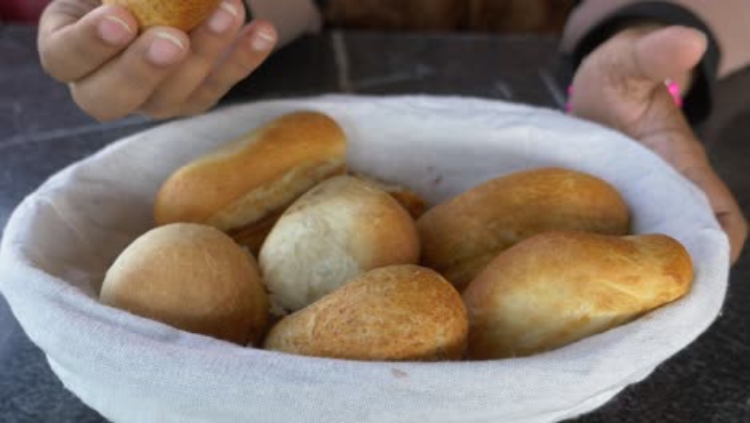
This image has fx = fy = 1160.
Point 547,215 is more remote from the camera than point 351,308 by 0.096 m.
The distance from the camera to the golden brown bread roll located at 569,290 is 0.477 m.
The real-world distance between the golden brown bread roll located at 569,290 and point 547,215 is approximately 0.084 m.
Along the camera's viewing axis, point 435,124 is 0.645 m out.
